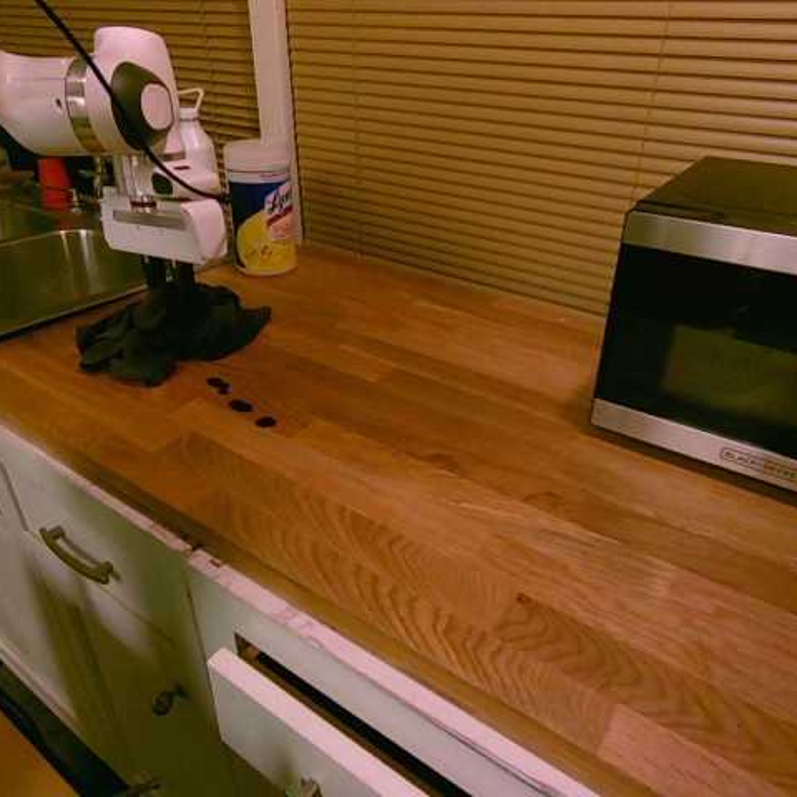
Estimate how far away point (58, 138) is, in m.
0.673
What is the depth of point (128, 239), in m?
0.849
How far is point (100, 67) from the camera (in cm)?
64.8
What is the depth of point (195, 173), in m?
0.770
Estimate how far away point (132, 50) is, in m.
0.694
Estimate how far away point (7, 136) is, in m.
0.673
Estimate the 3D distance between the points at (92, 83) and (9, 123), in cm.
9.8
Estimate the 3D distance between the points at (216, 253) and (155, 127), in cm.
15.3
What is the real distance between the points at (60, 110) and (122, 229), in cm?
21.0
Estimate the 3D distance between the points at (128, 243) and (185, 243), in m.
0.115
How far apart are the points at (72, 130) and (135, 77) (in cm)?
8.4
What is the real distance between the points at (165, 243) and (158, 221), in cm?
2.7
